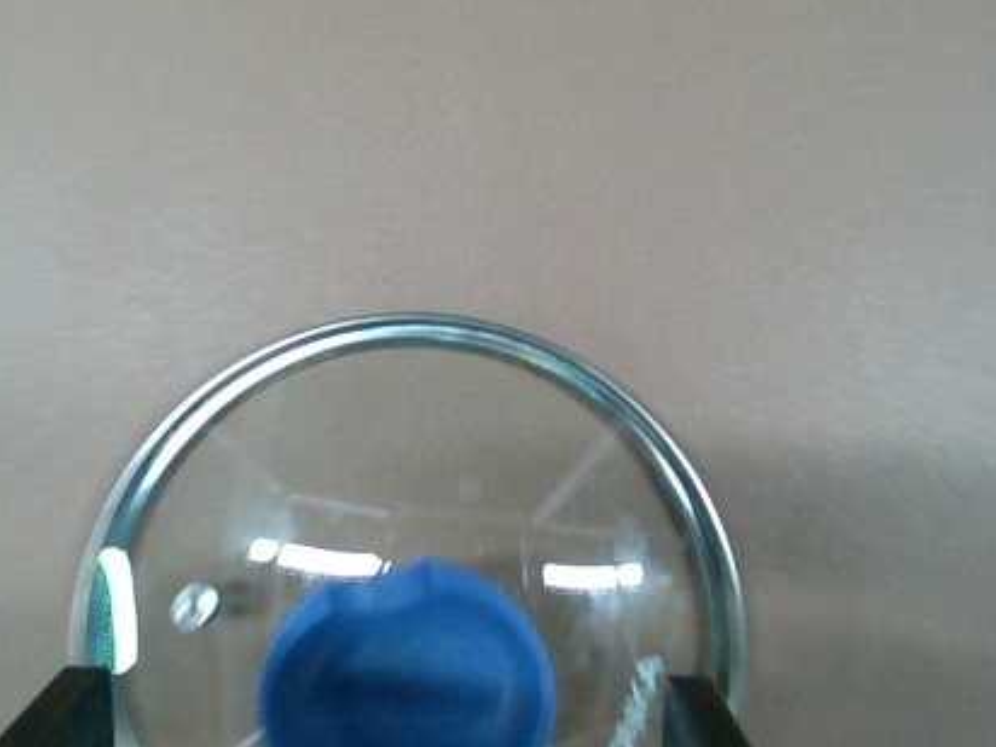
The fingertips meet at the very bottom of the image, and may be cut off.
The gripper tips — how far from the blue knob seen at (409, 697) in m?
About 0.028 m.
